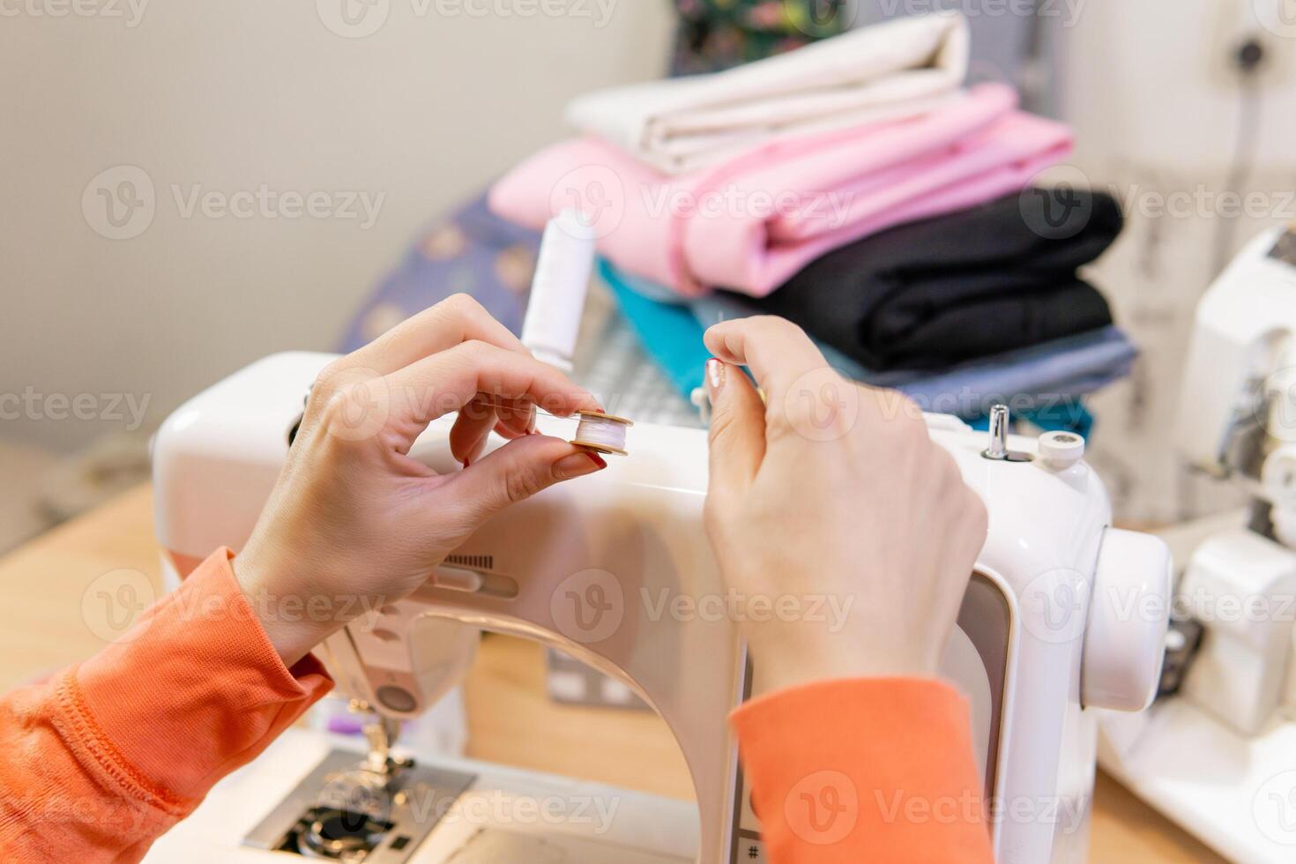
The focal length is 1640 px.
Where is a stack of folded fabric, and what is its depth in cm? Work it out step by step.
Position in the image: (841, 215)
Opposite edges: (530, 158), (1106, 303)
Apparent size = √((1106 − 530)² + (303 − 158)²) = 594 px
Actual size ≈ 32.3 cm
Depth = focal length × actual size / apparent size = 1640 × 32.3 / 594 = 89.2 cm
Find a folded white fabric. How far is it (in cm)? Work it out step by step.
Position in the image: (785, 93)
Opposite edges: (570, 123), (967, 53)
Apparent size = √((967 − 570)² + (123 − 53)²) = 403 px
Actual size ≈ 22.4 cm
Depth = focal length × actual size / apparent size = 1640 × 22.4 / 403 = 91.2 cm
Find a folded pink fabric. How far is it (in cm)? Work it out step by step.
Position in the image: (785, 193)
Opposite edges: (501, 214), (1070, 146)
Apparent size = √((1070 − 501)² + (214 − 146)²) = 573 px
Actual size ≈ 31.2 cm
Depth = focal length × actual size / apparent size = 1640 × 31.2 / 573 = 89.3 cm
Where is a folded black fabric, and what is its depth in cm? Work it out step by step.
Position in the image: (958, 283)
Opposite edges: (761, 309), (1119, 234)
Apparent size = √((1119 − 761)² + (309 − 234)²) = 366 px
Actual size ≈ 19.4 cm
Depth = focal length × actual size / apparent size = 1640 × 19.4 / 366 = 86.9 cm
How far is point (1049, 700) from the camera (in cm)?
61.1
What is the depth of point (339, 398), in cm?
60.2
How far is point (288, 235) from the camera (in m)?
1.146
